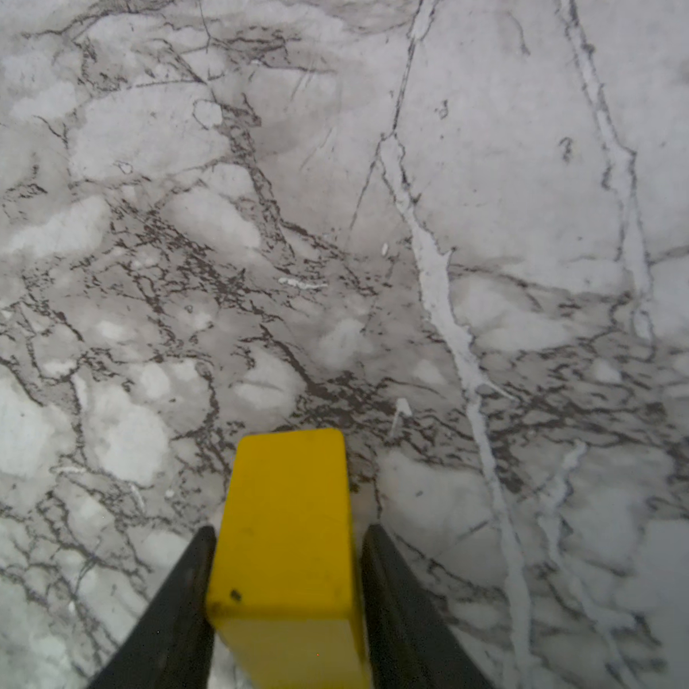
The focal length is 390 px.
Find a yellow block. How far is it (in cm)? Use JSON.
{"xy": [285, 587], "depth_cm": 7.8}
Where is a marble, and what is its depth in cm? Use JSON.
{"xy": [476, 233], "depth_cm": 10.5}
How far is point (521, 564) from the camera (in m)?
0.091
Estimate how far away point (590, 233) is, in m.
0.099
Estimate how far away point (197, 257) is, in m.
0.121
